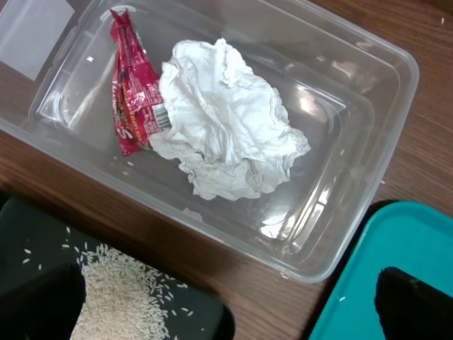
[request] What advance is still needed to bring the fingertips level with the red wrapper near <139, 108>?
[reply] Still 0.222 meters.
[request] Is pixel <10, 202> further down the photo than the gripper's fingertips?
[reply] No.
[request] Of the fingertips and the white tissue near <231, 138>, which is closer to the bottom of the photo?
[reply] The fingertips are closer to the bottom edge than the white tissue near <231, 138>.
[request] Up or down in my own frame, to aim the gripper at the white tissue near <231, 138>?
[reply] The gripper should go down.
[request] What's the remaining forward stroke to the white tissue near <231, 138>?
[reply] 0.201 meters forward.
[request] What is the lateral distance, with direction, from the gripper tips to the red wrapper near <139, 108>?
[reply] About 0.089 meters to the left, I think.
